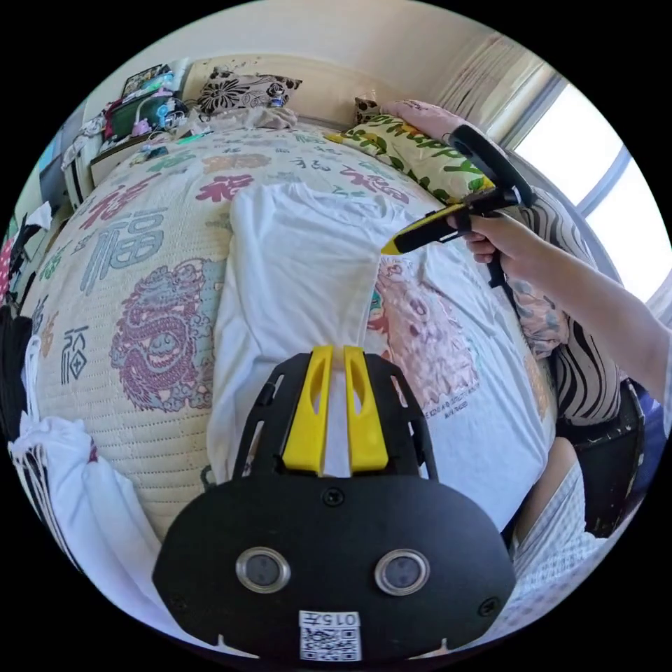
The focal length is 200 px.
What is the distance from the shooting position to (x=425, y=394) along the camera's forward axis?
0.211 metres

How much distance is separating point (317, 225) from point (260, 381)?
245 mm

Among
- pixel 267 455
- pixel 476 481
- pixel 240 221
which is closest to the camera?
pixel 267 455

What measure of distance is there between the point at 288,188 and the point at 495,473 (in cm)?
59.6

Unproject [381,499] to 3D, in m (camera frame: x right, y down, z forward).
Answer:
(0.012, 0.044, 0.045)

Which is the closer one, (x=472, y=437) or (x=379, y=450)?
(x=379, y=450)

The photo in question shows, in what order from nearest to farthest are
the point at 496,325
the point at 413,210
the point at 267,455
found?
the point at 267,455 < the point at 496,325 < the point at 413,210

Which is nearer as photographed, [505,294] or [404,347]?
[404,347]

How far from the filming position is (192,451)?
11.8 centimetres

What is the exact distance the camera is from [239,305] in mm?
181

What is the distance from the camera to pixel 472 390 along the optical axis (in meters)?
0.241

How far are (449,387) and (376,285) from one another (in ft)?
0.539

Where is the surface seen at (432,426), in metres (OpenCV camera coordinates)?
(0.105, 0.095, 0.198)

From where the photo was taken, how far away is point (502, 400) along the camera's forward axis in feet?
0.850

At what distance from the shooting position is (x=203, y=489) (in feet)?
0.352

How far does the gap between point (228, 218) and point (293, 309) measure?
191 mm

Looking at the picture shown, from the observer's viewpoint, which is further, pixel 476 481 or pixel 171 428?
pixel 476 481

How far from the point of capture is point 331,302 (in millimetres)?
219

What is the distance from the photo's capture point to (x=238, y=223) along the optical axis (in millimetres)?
225

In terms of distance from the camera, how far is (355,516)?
41 millimetres

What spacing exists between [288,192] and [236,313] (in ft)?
0.911

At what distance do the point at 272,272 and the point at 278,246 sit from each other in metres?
0.048

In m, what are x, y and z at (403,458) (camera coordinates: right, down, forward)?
(0.022, 0.041, 0.061)
